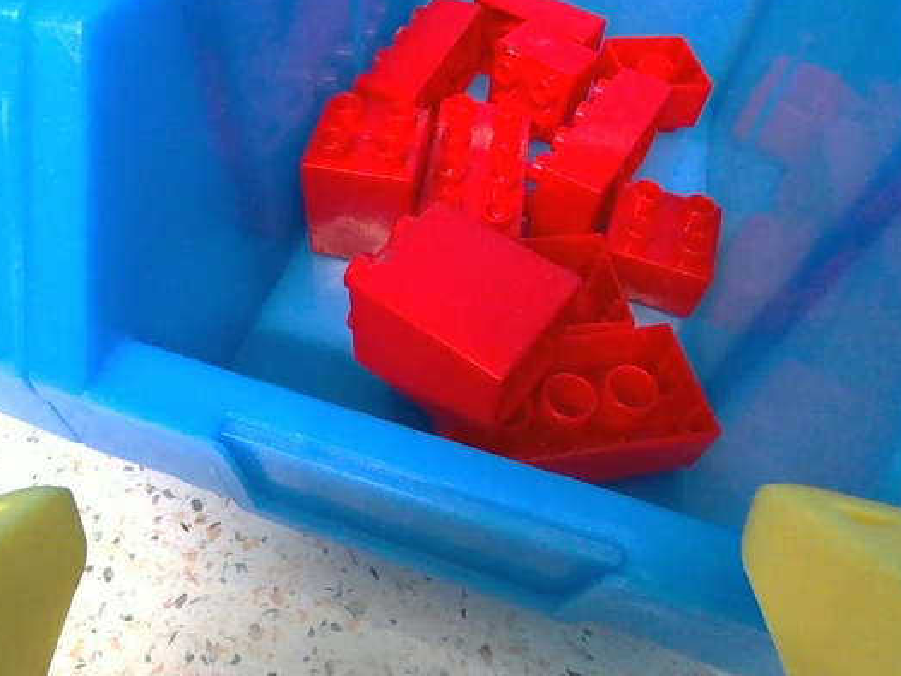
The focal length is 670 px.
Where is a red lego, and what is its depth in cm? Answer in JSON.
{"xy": [663, 235], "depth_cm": 19.3}
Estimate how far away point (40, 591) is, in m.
0.084
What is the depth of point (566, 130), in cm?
20.7
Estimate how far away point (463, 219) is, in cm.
14.8
